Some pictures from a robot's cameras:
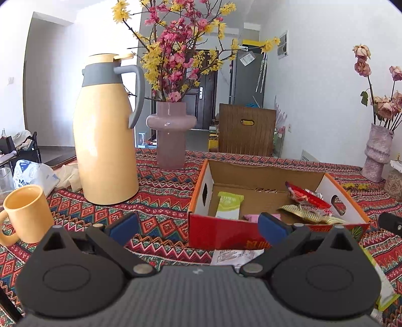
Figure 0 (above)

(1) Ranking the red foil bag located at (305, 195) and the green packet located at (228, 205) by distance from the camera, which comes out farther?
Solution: The green packet.
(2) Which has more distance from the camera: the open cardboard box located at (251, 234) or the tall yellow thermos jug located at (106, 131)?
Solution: The tall yellow thermos jug.
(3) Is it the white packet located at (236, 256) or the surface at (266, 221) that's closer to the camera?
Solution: The surface at (266, 221).
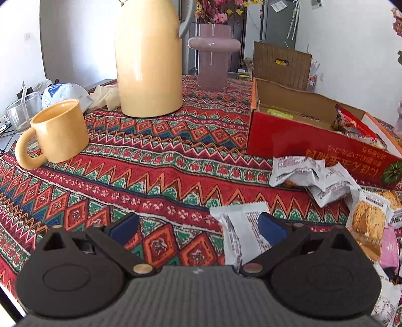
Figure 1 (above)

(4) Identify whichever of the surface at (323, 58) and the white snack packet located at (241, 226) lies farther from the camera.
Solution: The surface at (323, 58).
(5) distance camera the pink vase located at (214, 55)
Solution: Approx. 17.6 inches.
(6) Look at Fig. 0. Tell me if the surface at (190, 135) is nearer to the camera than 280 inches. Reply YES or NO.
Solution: YES.
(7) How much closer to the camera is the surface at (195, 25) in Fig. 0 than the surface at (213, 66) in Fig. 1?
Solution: 2.9 inches.
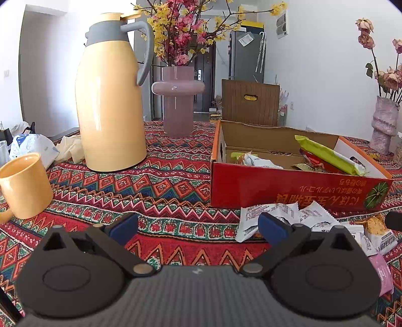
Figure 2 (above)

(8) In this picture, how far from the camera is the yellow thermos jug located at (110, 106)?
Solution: Approx. 11.3 inches.
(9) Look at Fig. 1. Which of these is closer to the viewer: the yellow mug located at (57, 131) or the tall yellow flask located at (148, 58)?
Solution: The yellow mug.
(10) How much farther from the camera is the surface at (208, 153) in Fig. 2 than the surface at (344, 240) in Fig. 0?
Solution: 13.8 inches.
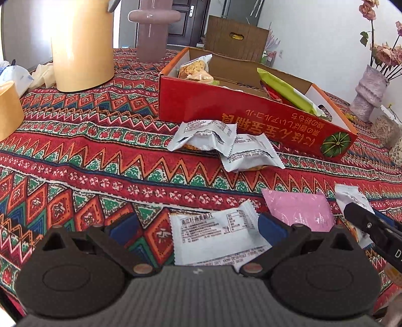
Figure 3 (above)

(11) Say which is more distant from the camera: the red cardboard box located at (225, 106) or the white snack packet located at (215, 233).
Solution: The red cardboard box.
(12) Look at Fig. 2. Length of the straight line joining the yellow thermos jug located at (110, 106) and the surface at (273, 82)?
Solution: Approx. 101.2 inches.
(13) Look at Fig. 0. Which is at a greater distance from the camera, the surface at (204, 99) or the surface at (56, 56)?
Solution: The surface at (204, 99).
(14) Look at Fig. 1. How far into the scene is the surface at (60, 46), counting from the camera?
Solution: Approx. 88.4 inches.
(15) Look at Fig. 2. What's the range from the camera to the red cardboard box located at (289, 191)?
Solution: Approx. 8.8 inches.
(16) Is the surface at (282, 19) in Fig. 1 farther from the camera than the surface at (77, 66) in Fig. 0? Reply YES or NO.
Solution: NO.
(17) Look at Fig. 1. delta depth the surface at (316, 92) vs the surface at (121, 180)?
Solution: Approx. 54.8 inches.
